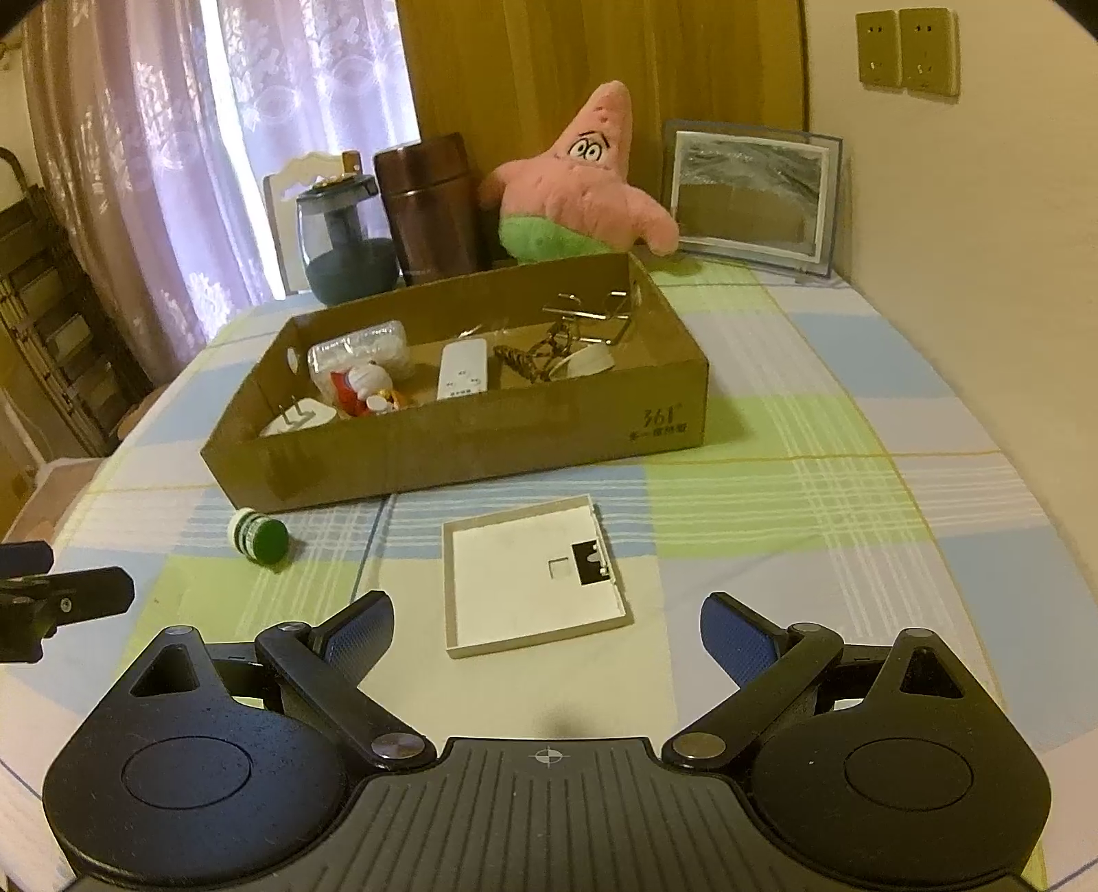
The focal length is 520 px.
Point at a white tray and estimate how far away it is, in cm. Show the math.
Position in the image: (531, 584)
Opposite edges: (443, 594), (610, 559)
Size in the image = √((610 - 443)² + (594 - 559)²) = 171 px
True size ≈ 9.0 cm
Distance from the camera = focal length × true size / size in the image = 520 × 9.0 / 171 = 27.4 cm
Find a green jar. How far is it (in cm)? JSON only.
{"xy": [259, 536], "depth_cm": 28.3}
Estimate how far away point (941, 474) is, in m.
0.275
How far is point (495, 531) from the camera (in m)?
0.295
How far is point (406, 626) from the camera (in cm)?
25.3
